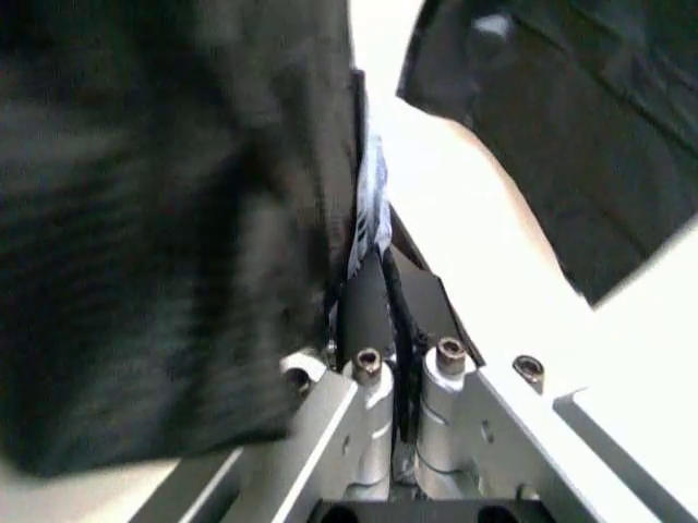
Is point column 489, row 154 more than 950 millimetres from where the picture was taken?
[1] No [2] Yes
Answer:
1
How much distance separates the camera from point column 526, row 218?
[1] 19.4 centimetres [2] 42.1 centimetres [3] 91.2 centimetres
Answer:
2
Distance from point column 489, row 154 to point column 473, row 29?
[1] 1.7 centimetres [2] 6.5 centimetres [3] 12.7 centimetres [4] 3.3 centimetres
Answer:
3
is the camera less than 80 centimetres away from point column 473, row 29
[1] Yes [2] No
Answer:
1
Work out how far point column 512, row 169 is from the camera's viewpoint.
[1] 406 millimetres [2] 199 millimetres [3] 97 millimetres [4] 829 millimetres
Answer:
1
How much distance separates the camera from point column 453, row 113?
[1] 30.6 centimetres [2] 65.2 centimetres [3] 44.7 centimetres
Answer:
3
